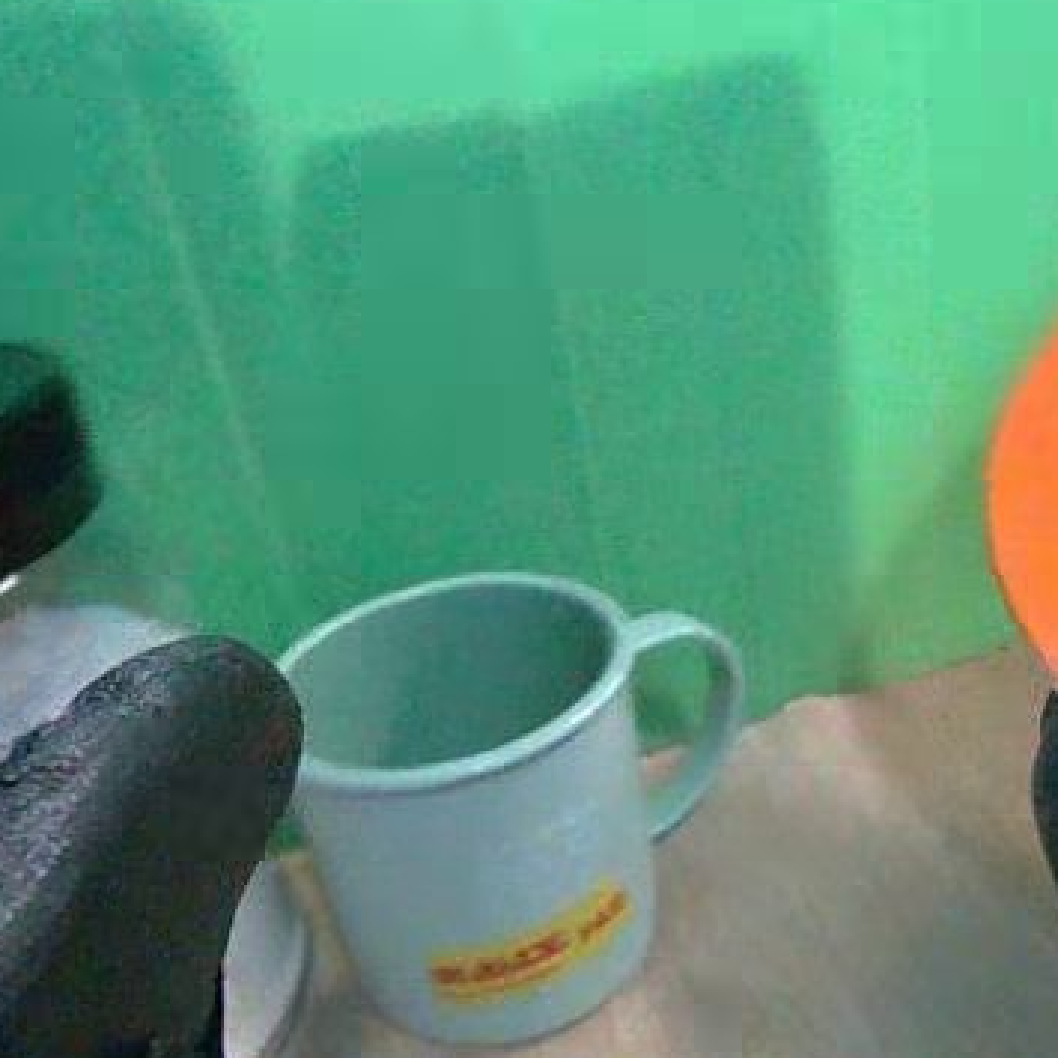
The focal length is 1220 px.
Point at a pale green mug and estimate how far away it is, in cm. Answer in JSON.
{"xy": [496, 806], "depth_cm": 24.2}
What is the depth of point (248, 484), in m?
0.298
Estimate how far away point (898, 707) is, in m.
0.367
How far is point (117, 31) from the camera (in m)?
0.247
